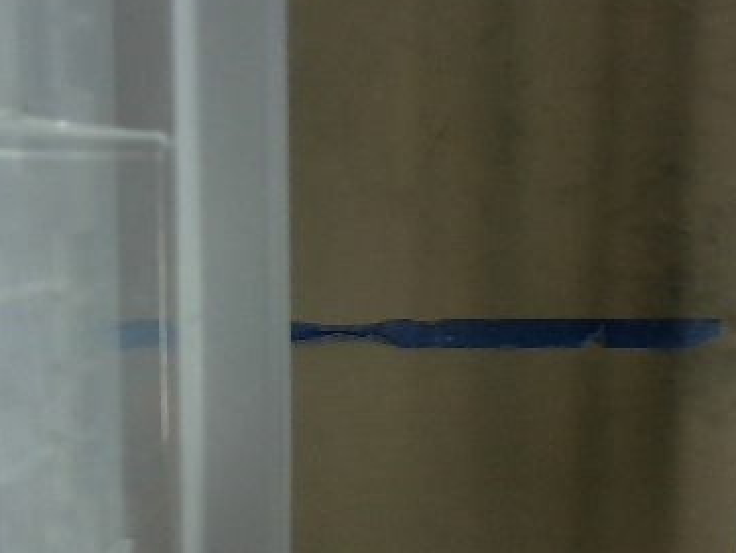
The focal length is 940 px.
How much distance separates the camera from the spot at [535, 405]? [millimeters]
About 321 mm
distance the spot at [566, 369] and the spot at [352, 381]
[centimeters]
About 7.3 cm
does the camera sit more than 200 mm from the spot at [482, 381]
Yep
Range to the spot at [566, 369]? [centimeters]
About 31.9 cm
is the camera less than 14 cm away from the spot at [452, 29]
Nope
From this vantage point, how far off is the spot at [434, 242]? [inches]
About 12.3 in
